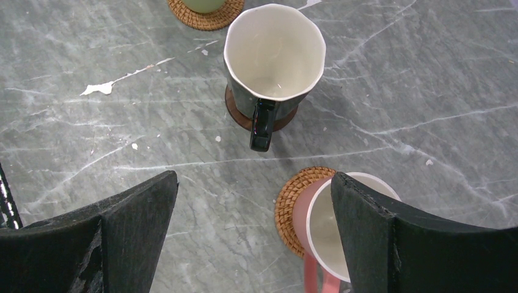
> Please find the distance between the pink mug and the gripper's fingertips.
About 0.072 metres.
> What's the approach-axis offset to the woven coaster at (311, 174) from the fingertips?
About 0.094 metres.
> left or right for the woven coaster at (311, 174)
Right.
